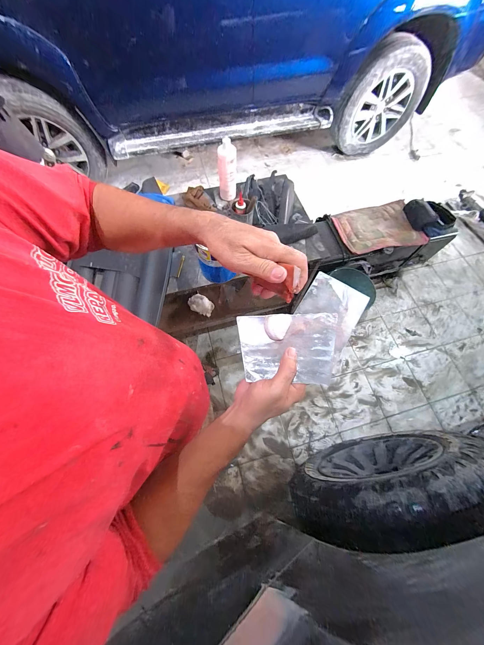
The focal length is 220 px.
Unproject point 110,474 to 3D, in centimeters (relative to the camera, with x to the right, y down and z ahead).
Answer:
(-12.2, 14.1, 20.6)

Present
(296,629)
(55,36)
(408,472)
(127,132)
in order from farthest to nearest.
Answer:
1. (127,132)
2. (55,36)
3. (408,472)
4. (296,629)

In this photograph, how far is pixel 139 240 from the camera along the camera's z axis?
1.125ft

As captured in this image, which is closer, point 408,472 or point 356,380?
point 408,472

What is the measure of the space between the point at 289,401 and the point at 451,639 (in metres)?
0.401

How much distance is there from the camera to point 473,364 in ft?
5.804

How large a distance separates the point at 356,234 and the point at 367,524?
4.855 ft

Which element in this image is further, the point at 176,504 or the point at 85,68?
the point at 85,68

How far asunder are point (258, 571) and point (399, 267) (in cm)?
199.9

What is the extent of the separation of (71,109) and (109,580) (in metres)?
2.576

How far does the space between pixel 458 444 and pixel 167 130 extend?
283.4cm

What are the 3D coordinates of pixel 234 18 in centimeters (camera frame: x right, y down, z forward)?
(-5.7, -232.0, 171.3)

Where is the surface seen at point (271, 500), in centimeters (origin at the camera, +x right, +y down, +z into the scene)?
(16.7, 101.4, 126.8)

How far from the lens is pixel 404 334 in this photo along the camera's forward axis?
1756 millimetres

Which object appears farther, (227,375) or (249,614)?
(227,375)

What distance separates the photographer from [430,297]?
2.003 metres

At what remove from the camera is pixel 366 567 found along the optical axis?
0.447 metres

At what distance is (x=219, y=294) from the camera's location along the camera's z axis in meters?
1.528

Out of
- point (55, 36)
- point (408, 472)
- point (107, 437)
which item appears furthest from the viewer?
point (55, 36)

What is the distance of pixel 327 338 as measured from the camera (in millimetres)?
318

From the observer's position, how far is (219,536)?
1218 millimetres

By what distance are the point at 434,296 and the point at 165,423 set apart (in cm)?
254.7

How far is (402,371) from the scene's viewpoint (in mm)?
1674
